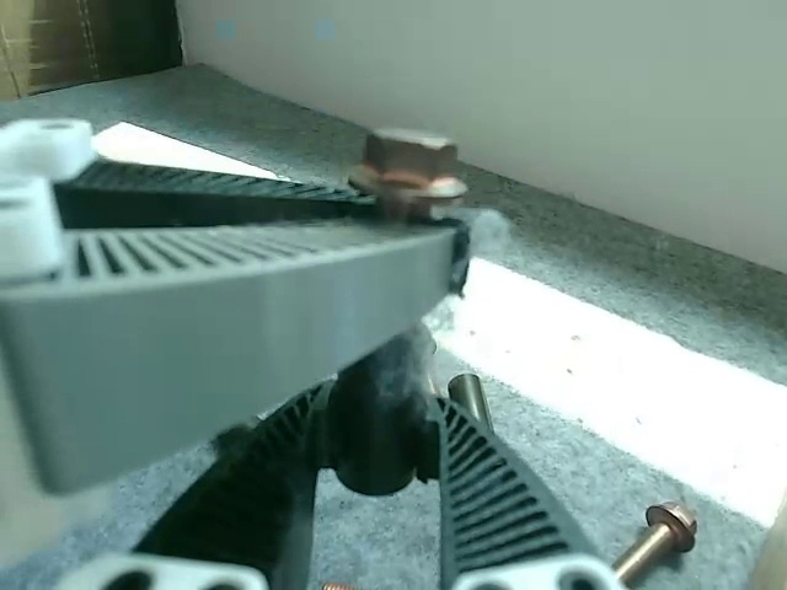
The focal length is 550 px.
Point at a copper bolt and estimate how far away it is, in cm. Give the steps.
Pixel: (670, 531)
Opposite edges: (624, 553), (694, 515)
Apparent span = √((694 - 624)² + (553 - 515)²) = 80 px
True span ≈ 3.3 cm
Depth = focal length · true span / apparent span = 550 · 3.3 / 80 = 22.7 cm
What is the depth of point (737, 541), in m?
0.23
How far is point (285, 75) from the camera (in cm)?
62.1
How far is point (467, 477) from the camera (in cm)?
9.6
